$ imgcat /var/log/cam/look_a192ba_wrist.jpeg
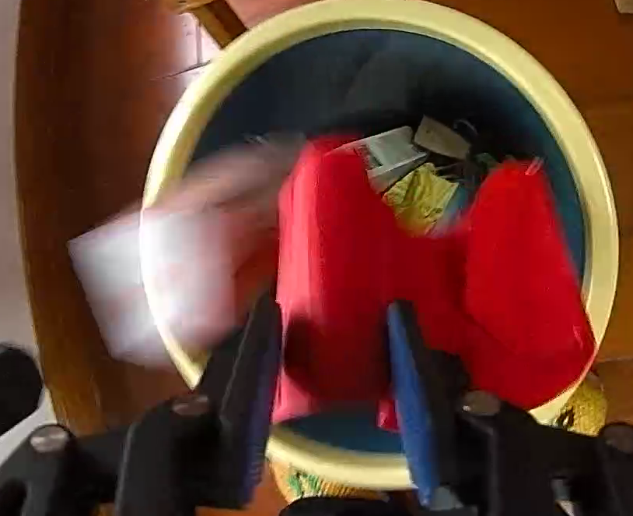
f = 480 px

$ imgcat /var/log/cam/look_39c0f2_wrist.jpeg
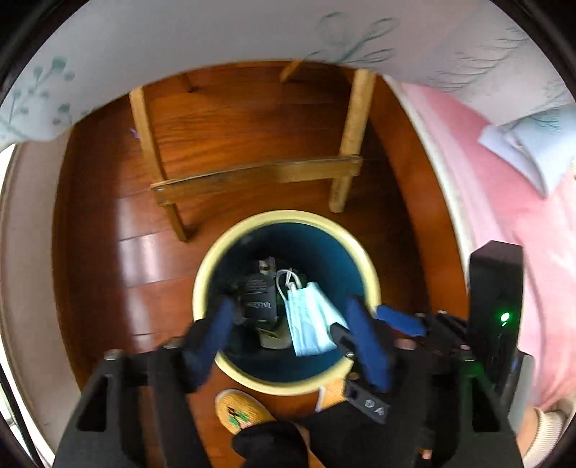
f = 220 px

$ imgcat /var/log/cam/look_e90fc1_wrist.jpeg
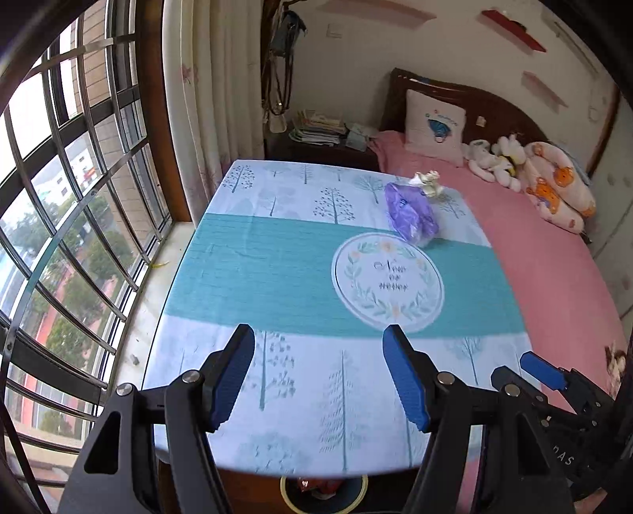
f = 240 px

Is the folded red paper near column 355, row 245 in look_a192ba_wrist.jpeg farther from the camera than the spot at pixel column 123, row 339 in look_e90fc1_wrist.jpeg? Nope.
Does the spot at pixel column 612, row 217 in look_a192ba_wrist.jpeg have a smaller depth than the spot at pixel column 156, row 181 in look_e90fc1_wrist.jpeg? Yep.
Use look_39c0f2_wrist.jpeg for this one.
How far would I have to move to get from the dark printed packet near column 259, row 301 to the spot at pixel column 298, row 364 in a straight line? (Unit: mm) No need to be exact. 145 millimeters.
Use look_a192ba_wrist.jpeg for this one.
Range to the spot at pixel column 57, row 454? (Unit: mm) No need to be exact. 71 millimeters.
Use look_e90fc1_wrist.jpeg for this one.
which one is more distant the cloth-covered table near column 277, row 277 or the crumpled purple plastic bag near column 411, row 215 The crumpled purple plastic bag.
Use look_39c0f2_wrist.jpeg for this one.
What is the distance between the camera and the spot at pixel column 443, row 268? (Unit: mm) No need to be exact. 361 millimeters.
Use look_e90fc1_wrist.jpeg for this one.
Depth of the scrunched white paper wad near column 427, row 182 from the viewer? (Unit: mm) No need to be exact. 510 millimeters.
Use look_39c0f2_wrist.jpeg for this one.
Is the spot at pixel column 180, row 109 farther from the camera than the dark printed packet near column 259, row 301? Yep.
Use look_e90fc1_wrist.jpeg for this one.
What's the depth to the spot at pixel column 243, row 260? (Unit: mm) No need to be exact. 378 millimeters.
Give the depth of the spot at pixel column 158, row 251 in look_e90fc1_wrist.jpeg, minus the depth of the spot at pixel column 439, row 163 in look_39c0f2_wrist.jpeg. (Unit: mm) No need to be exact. 460 millimeters.
